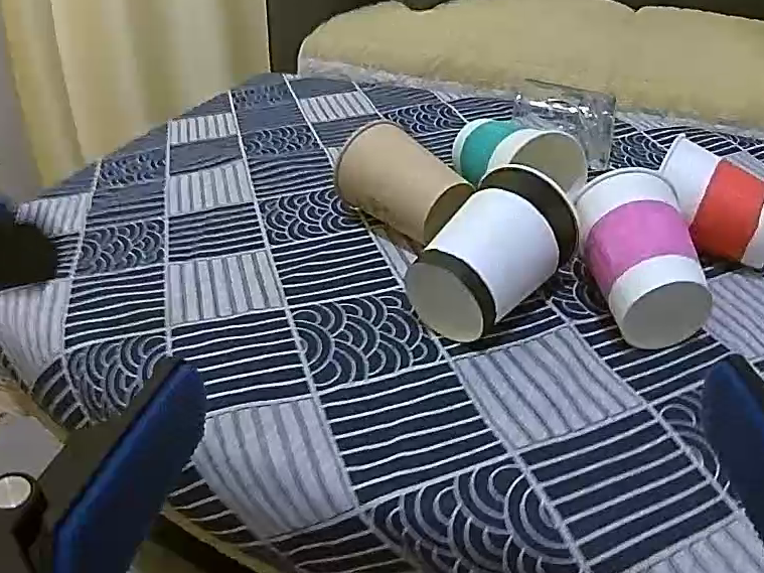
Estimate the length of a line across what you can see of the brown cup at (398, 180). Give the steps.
Actual size ≈ 5.8 cm
Opposite edges: (371, 215), (424, 148)
Size in pixels = √((424 - 371)² + (215 - 148)²) = 85 px
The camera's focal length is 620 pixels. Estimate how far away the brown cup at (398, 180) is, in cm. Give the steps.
Distance = focal length · actual size / size in pixels = 620 · 5.8 / 85 = 42.3 cm
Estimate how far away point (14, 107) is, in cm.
76.3
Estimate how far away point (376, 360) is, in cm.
32.6
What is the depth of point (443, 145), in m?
0.581
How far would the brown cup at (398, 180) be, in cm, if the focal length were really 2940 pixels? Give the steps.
Distance = focal length · actual size / size in pixels = 2940 · 5.8 / 85 = 200.6 cm
